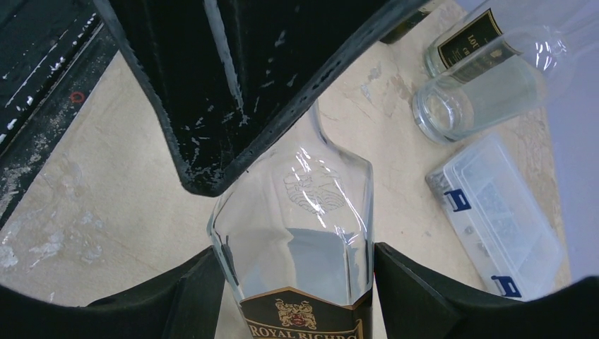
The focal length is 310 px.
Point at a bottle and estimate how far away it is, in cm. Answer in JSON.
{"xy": [289, 224], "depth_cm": 11.0}
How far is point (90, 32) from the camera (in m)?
0.25
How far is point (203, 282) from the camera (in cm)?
10.1
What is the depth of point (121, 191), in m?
0.23
